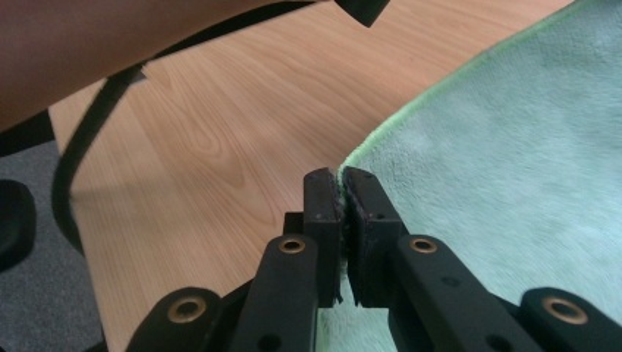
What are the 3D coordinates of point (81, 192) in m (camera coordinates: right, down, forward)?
(-0.160, 0.012, 0.220)

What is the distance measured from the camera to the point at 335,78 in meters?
0.297

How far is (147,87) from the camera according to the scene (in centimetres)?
30.9

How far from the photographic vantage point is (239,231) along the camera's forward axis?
0.191m

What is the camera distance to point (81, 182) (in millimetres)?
227

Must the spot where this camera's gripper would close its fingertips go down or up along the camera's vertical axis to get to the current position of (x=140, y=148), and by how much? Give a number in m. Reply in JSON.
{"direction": "up", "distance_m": 0.027}

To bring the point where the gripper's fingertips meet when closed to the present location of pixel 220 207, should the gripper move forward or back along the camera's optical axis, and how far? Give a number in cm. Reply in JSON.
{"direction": "forward", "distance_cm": 9.2}

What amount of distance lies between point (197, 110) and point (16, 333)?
3.274 ft

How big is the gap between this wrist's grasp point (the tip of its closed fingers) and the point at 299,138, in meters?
0.137

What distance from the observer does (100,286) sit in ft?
0.566

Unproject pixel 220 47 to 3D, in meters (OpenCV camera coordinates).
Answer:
(-0.100, -0.143, 0.356)

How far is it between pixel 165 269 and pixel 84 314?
3.049ft

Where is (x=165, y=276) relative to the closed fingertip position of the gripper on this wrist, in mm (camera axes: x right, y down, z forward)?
(-89, 49, 62)

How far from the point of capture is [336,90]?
28.3cm

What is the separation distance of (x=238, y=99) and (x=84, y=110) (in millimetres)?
141

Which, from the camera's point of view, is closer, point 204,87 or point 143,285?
point 143,285

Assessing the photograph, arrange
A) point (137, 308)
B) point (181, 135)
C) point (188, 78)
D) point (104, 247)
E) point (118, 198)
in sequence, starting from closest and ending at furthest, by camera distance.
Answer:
1. point (137, 308)
2. point (104, 247)
3. point (118, 198)
4. point (181, 135)
5. point (188, 78)

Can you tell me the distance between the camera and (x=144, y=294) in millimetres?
168

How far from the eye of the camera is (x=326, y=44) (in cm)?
34.2

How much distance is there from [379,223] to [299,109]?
20.6 cm

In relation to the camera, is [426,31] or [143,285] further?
[426,31]

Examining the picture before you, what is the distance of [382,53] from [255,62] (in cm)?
12.9

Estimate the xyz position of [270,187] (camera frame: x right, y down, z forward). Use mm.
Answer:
(-26, 8, 212)

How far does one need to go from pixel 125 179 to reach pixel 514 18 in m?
0.425

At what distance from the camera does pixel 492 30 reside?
1.120 feet

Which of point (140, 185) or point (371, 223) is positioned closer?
point (371, 223)

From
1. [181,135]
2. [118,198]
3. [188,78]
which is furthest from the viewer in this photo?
[188,78]
